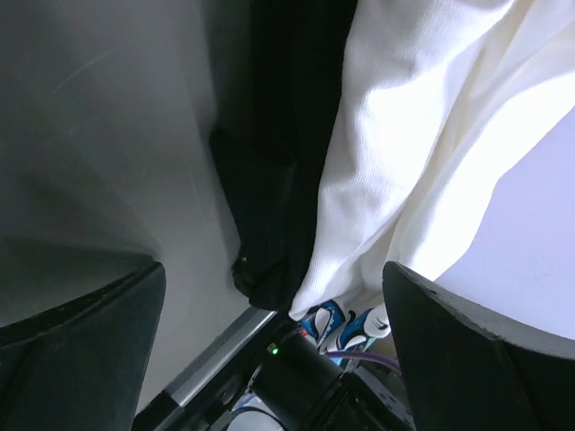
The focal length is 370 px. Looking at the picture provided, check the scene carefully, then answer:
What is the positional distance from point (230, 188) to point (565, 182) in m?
0.36

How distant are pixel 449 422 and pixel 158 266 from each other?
0.348 feet

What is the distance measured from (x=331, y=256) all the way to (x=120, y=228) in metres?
0.08

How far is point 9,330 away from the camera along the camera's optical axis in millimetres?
80

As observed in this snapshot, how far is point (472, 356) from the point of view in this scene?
0.08 m

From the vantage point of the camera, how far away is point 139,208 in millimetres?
128

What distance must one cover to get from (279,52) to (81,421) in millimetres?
117

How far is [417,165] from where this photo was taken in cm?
12.6

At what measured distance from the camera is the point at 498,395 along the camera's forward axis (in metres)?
0.07

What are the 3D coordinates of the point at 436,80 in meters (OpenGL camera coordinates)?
(0.041, 0.037, -0.103)

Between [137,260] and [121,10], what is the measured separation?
8.7 cm

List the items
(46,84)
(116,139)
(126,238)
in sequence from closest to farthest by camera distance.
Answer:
(46,84) → (116,139) → (126,238)

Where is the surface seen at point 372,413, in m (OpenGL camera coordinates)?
(0.056, -0.131, -0.242)

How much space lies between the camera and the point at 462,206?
137 mm

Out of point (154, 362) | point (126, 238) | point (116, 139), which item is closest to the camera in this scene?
point (116, 139)

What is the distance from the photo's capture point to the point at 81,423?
8.5cm

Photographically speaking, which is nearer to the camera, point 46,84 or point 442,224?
point 46,84

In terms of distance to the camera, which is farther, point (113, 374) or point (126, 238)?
point (126, 238)

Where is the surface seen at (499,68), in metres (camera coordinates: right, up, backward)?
(0.063, 0.044, -0.110)

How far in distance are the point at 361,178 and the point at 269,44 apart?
0.05 meters

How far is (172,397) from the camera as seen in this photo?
0.24m

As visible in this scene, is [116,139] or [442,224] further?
[442,224]

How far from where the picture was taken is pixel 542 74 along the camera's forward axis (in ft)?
0.33
